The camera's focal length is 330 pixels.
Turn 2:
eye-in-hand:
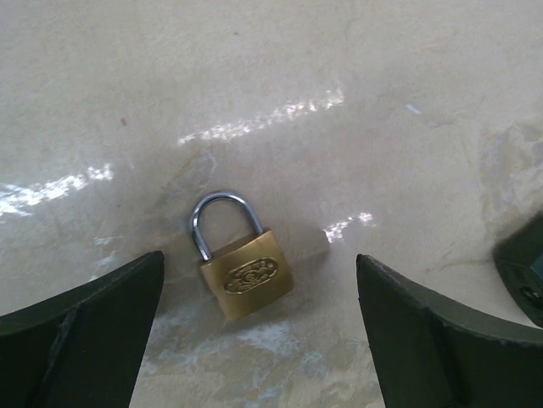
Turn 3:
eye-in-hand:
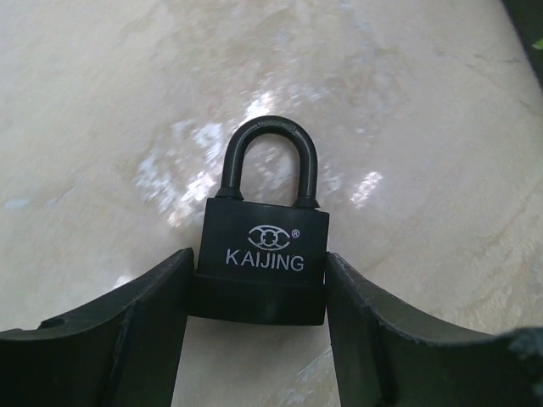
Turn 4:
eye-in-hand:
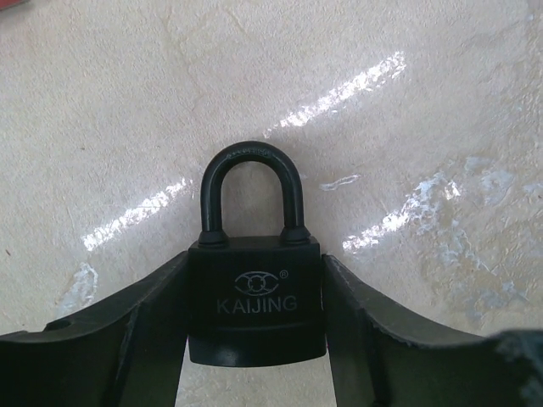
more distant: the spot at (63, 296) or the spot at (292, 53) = the spot at (63, 296)
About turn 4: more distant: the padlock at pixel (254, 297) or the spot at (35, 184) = the spot at (35, 184)
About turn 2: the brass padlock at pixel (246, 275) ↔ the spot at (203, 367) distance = 0.055 meters
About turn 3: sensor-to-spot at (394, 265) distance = 0.168 meters
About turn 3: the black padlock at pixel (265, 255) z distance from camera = 0.131 meters
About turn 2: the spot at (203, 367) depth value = 0.163 meters
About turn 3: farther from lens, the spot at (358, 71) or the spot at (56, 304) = the spot at (358, 71)
